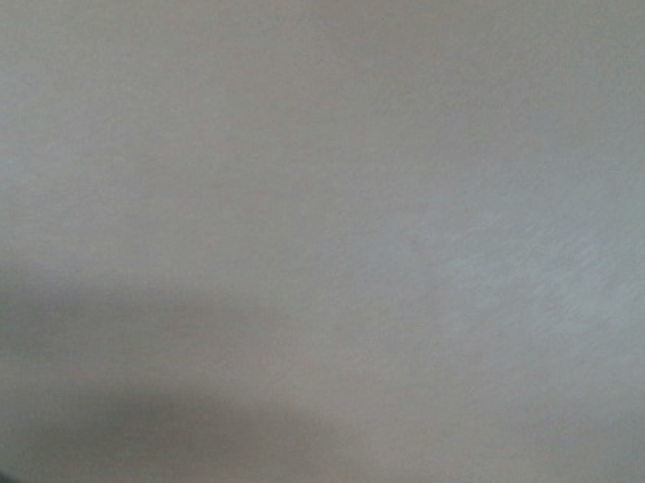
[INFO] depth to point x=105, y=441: 304mm
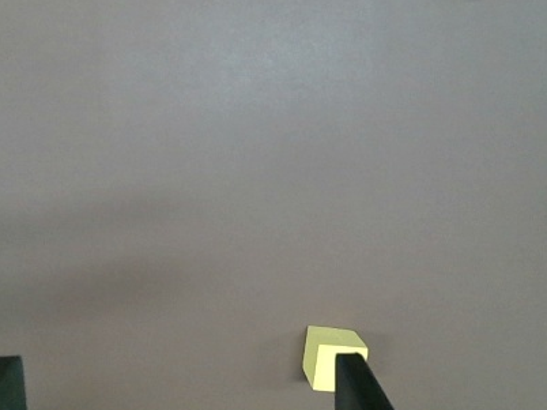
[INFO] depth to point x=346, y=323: 720mm
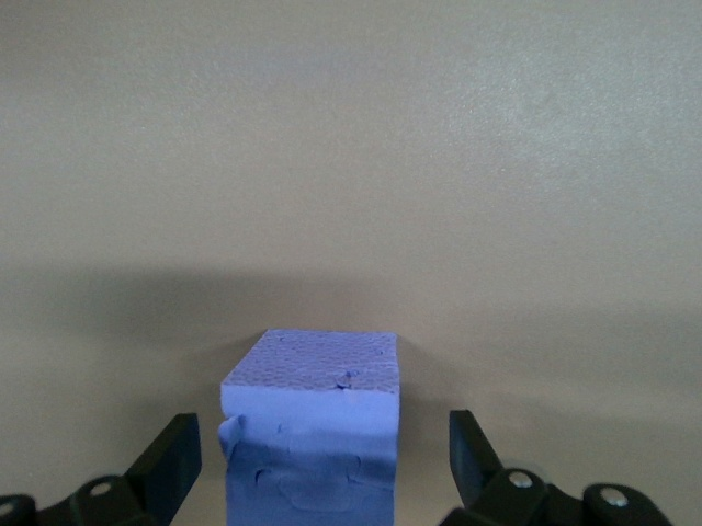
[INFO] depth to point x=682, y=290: 180mm
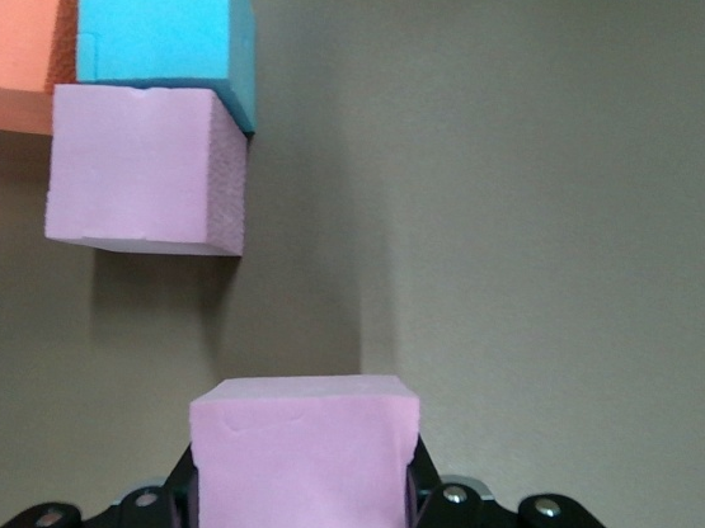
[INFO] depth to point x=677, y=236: 244mm
